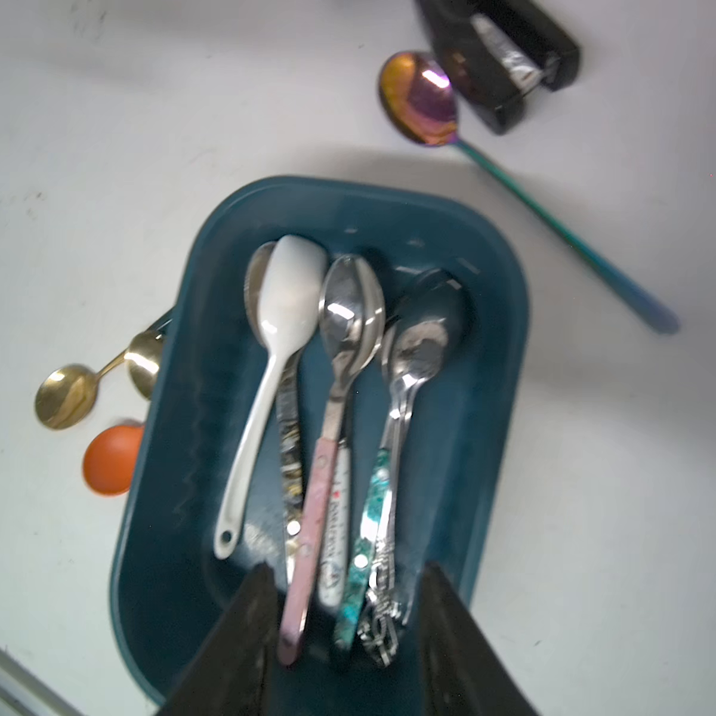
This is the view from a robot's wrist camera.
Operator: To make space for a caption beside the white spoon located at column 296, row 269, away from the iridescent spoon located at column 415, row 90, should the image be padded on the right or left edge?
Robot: Left
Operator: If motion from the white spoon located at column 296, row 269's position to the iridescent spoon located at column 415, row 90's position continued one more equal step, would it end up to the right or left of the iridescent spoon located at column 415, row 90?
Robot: Right
